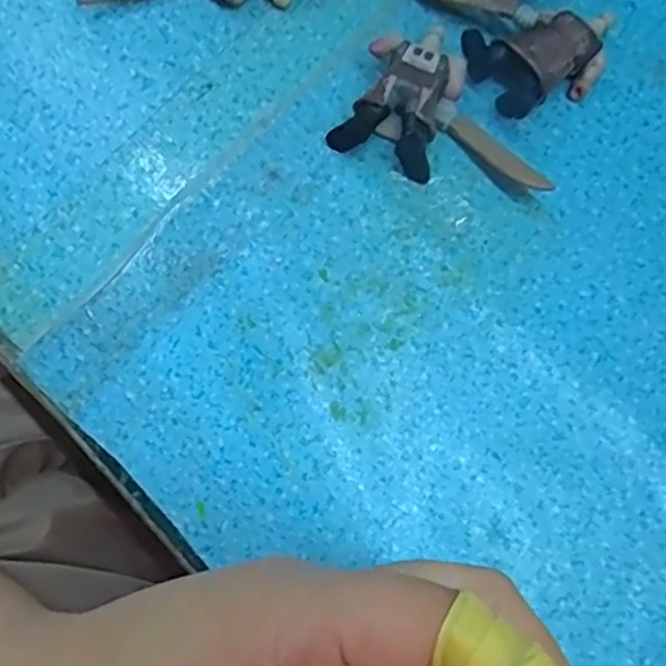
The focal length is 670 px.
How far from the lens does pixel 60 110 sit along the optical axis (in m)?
0.26

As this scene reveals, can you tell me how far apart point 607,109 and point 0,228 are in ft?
0.76

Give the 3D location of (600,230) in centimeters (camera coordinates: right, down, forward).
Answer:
(9.9, -3.8, 24.7)

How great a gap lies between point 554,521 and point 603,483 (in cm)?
2.1

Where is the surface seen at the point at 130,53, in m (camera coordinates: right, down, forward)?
(-0.079, -0.109, 0.261)

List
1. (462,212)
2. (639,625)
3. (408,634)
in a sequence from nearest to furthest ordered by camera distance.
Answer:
(408,634) → (639,625) → (462,212)

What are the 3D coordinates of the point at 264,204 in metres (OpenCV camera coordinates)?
(-0.025, -0.047, 0.247)

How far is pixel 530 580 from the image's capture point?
0.22m

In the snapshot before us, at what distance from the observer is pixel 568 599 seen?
0.708 feet

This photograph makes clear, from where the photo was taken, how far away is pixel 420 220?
247 mm

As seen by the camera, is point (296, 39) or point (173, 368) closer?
point (173, 368)

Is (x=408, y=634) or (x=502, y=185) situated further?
(x=502, y=185)

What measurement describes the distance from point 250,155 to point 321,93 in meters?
0.04

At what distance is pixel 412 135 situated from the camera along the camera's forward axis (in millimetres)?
240

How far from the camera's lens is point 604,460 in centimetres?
22.7

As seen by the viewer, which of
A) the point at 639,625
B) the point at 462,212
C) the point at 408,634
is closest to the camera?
the point at 408,634

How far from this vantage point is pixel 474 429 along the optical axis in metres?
0.23

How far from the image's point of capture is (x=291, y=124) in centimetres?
25.4

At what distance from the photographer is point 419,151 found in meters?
0.24

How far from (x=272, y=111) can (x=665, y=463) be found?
0.621ft

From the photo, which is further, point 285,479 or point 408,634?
point 285,479

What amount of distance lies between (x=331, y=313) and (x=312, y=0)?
131mm

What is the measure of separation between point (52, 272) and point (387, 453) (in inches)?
5.32
